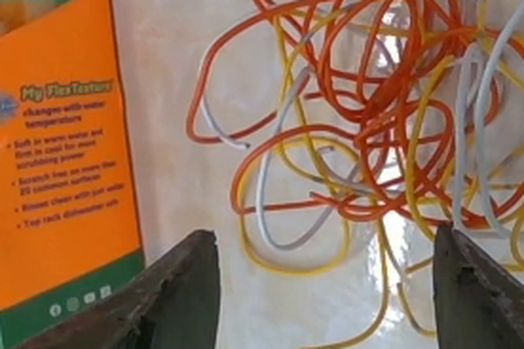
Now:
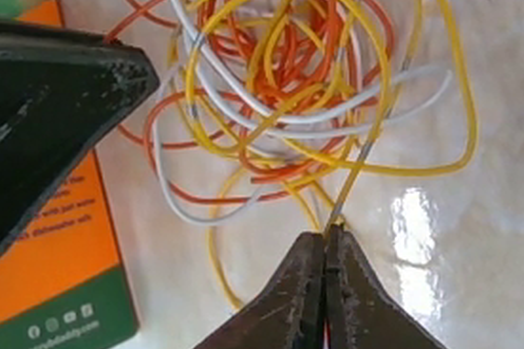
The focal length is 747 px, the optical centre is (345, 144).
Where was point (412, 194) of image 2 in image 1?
hidden
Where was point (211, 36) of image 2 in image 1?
moved
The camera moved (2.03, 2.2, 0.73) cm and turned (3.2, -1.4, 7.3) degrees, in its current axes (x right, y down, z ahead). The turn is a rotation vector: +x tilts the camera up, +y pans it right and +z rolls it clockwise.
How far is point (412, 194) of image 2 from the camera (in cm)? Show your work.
In image 1: hidden, so can't triangulate
Depth by eye ≈ 21.5 cm
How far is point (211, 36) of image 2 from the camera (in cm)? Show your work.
In image 1: it moved, so can't triangulate
Depth by eye ≈ 23.5 cm
